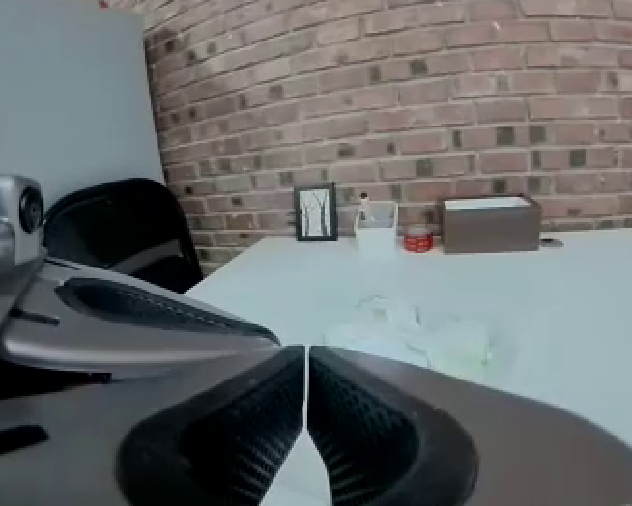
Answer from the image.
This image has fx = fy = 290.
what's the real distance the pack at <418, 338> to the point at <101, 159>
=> Approximately 78.5 centimetres.
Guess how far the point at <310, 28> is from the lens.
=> The camera is 58.3 centimetres from the point at <310, 28>.
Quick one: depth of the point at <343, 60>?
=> Depth: 59.6 centimetres.
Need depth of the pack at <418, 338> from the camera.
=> That's 27.4 centimetres.
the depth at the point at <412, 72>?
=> It's about 56.0 centimetres away.
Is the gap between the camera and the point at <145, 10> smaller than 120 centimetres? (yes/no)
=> yes
